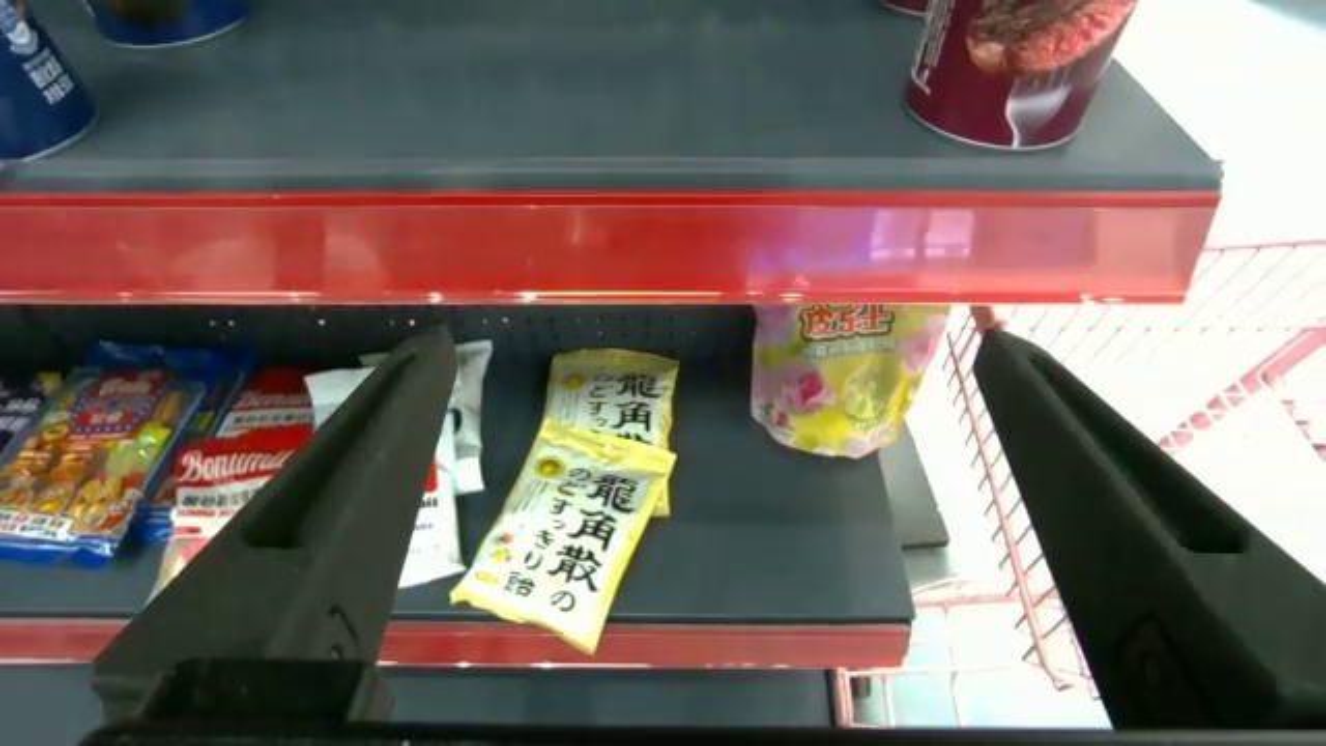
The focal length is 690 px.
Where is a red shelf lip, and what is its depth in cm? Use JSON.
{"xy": [620, 245], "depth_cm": 24.9}
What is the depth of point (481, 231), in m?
0.248
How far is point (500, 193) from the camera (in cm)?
24.3
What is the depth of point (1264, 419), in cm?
66.7
